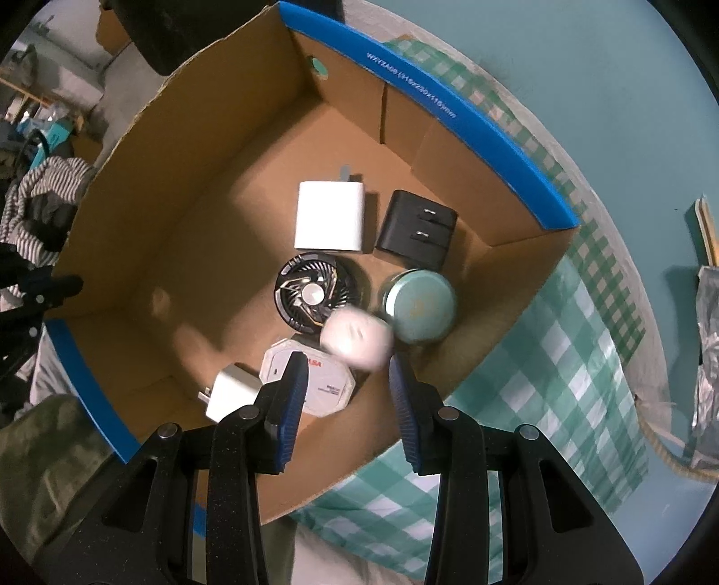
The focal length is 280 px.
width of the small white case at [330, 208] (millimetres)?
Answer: Roughly 47 mm.
